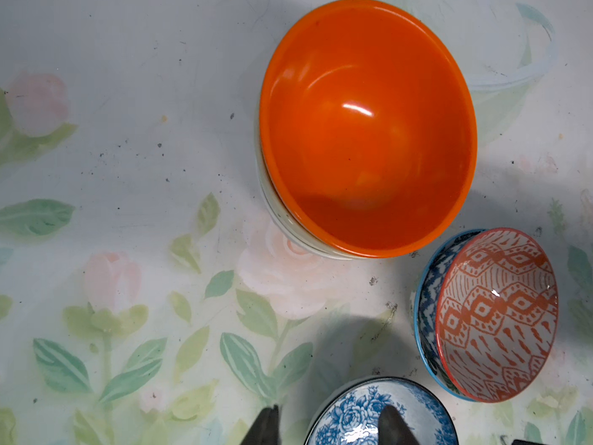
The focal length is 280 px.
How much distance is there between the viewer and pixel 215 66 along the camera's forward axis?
0.834 ft

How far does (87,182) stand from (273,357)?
187 millimetres

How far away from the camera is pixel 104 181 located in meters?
0.23

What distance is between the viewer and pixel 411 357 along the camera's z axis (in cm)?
23.9

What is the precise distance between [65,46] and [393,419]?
0.31 metres

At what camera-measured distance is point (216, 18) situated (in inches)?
10.21

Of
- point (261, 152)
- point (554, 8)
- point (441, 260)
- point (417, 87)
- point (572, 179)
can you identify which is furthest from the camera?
point (554, 8)

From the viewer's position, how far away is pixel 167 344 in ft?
0.73

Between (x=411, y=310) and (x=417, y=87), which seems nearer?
(x=417, y=87)

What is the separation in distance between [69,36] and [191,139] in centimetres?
10.8

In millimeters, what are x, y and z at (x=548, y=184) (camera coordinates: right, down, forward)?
(271, -39, 280)

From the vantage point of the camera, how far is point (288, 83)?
0.15 m

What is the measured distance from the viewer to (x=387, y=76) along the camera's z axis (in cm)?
16.8

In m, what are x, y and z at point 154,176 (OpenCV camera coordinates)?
(-0.108, -0.031, 0.238)

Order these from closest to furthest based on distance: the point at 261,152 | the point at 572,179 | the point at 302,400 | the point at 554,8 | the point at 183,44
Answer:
the point at 261,152 → the point at 302,400 → the point at 183,44 → the point at 572,179 → the point at 554,8

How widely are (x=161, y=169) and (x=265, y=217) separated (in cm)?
8.6

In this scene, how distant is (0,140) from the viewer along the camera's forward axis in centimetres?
23.0

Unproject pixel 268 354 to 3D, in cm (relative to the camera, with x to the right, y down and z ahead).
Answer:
(-2.2, 10.1, 22.7)

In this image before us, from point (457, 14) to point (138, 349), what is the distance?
1.342ft

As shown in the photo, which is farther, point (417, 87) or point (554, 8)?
point (554, 8)

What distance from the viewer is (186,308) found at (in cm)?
22.7

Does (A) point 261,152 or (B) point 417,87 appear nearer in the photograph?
(A) point 261,152

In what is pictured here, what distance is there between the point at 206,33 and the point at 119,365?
252mm
